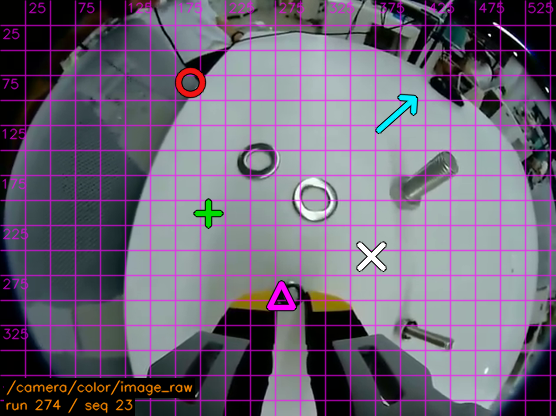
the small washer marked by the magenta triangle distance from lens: 4.7 inches
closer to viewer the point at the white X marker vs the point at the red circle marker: the point at the white X marker
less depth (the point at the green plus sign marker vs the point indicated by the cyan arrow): the point at the green plus sign marker
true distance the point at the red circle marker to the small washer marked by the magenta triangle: 11.3 inches
